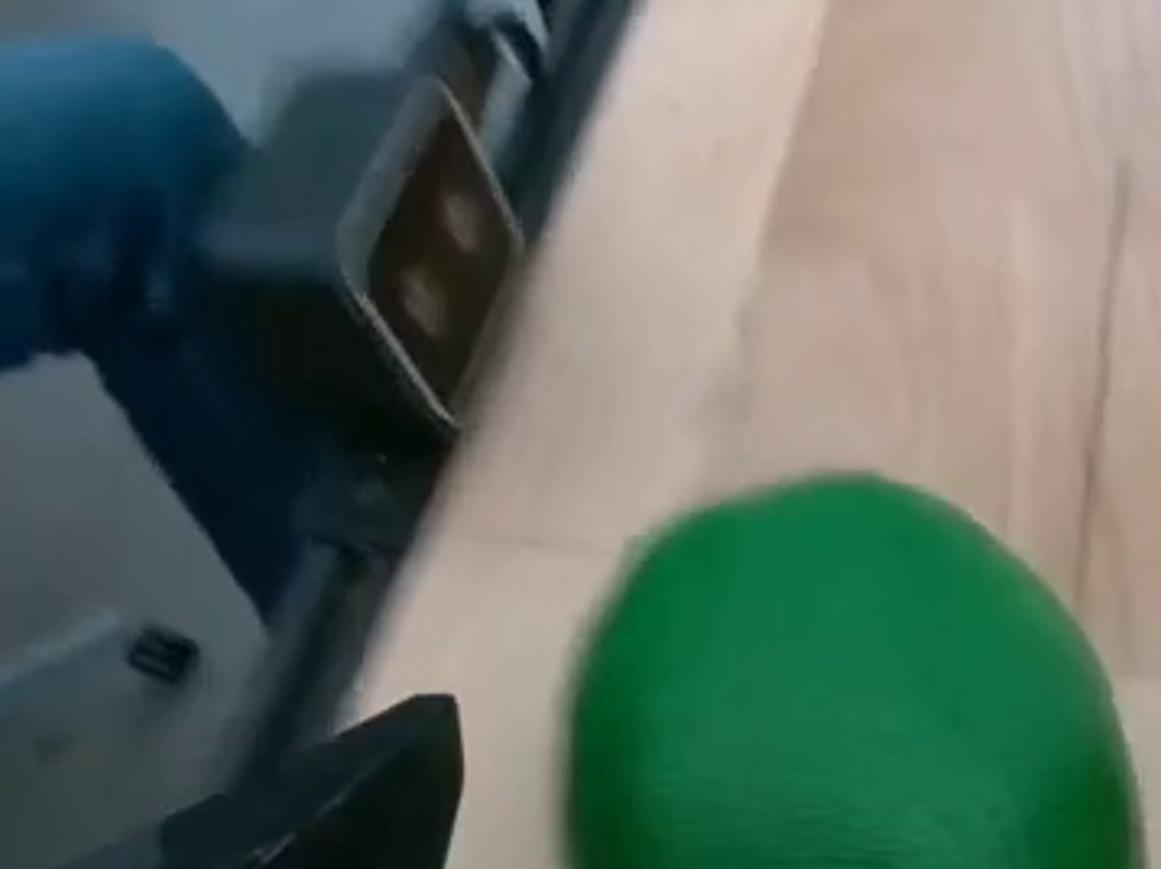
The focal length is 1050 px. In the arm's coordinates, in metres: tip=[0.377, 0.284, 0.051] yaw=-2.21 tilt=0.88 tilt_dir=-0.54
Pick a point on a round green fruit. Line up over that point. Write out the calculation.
Round green fruit: pixel (861, 854)
Where the gripper would land: (833, 732)
Offset right in the image ≈ 0.002 m
Offset up in the image ≈ -0.015 m
Image right, in the arm's axes = (cos(yaw), sin(yaw)) = (cos(-2.21), sin(-2.21)) = (-0.597, -0.803)
Image up, in the arm's axes = (-sin(yaw), cos(yaw)) = (0.803, -0.597)
Move = offset right × image right + offset up × image up = 0.002 × (-0.597, -0.803) + (-0.015) × (0.803, -0.597) = (-0.013, 0.007) m
Goal = tip + move = (0.377, 0.284) + (-0.013, 0.007) = (0.364, 0.291) m
Distance to move = √((-0.013)² + 0.007²) = 0.015 m
Lined up before moving (within 0.02 m)? 0.015 < 0.02, so yes
